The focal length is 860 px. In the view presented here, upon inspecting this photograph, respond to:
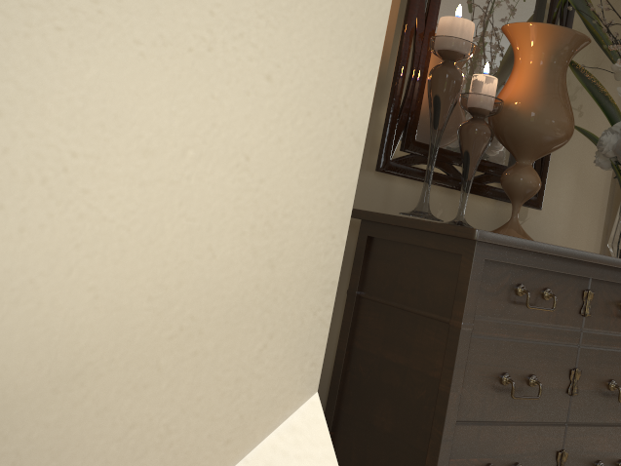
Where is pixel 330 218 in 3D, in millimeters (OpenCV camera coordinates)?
(12, -8, 502)

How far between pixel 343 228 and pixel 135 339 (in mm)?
134

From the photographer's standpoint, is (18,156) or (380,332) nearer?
(18,156)

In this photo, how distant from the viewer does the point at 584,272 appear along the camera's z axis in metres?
1.89

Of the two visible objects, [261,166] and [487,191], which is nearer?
[261,166]

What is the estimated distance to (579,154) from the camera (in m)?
2.52

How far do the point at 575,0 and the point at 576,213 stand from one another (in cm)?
63

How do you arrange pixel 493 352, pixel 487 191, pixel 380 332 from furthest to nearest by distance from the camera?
pixel 487 191 → pixel 380 332 → pixel 493 352

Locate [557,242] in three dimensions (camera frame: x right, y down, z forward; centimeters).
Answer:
(73, 3, 251)

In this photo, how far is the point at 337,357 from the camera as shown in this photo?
2.02 metres

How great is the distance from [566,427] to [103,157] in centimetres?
172

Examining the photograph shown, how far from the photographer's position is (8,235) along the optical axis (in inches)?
16.0

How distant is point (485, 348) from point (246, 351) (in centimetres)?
135

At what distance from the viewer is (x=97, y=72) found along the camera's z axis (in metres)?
0.42

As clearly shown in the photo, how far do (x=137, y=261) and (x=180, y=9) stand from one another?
129 millimetres

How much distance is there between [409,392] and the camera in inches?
71.6

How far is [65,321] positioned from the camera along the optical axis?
426mm

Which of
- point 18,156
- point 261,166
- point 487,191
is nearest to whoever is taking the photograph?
point 18,156

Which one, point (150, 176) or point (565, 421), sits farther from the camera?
point (565, 421)

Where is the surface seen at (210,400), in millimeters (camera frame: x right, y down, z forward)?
(-52, 87, 474)

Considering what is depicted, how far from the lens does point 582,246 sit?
2575 millimetres

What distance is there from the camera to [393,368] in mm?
1872

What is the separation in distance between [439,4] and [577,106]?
64 cm
